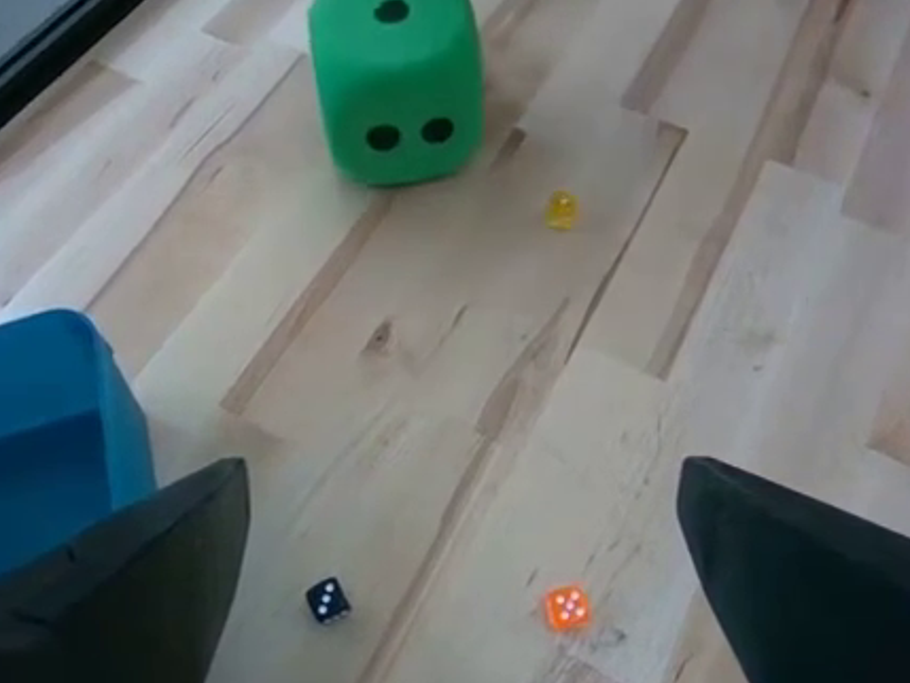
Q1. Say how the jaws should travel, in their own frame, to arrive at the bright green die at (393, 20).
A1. left 1.8 centimetres, up 9.7 centimetres and forward 26.5 centimetres

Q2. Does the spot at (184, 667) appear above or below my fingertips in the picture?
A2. below

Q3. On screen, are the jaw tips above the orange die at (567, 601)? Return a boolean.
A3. true

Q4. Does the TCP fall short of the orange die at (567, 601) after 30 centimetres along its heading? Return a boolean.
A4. false

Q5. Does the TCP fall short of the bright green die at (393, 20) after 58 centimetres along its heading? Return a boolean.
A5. false

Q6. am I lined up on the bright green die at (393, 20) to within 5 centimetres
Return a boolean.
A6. false

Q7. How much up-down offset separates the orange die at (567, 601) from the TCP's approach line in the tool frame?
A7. down 12.3 centimetres

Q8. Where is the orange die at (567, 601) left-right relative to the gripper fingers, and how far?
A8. right 5.2 centimetres

